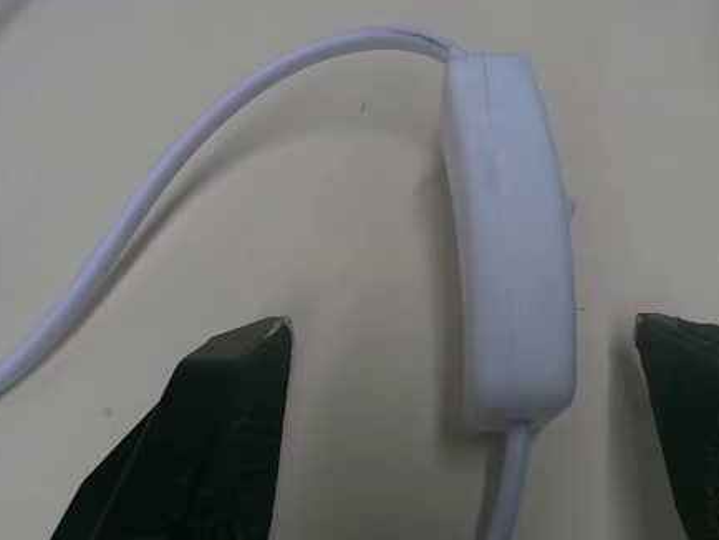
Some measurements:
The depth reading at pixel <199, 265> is 4.9 inches.
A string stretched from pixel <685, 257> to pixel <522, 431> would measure 1.8 inches.
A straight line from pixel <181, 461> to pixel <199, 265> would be 2.4 inches long.
